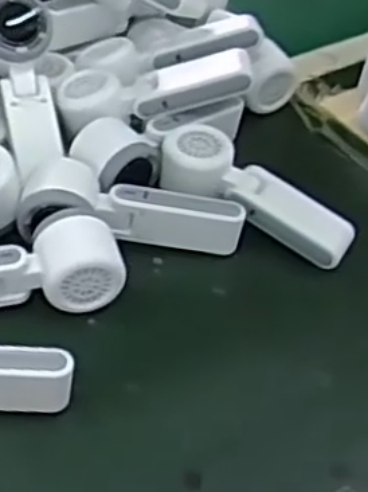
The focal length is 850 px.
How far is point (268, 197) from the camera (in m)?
0.663
